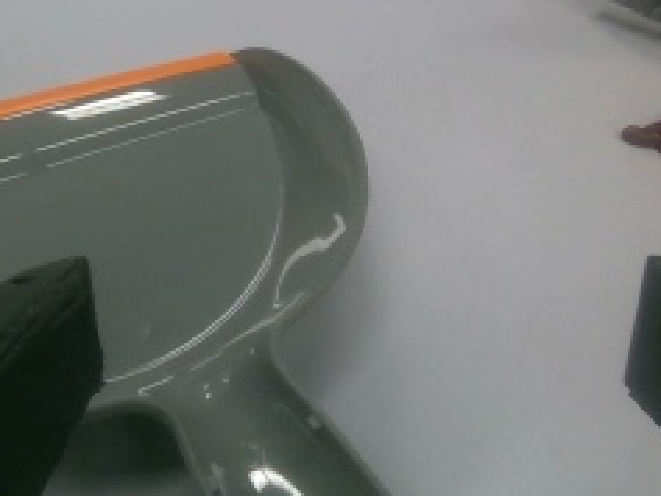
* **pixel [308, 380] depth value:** 16.4 centimetres
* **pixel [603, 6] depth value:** 34.4 centimetres
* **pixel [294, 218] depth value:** 19.8 centimetres
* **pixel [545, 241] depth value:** 21.4 centimetres
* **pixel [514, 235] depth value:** 21.3 centimetres
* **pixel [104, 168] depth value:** 20.0 centimetres
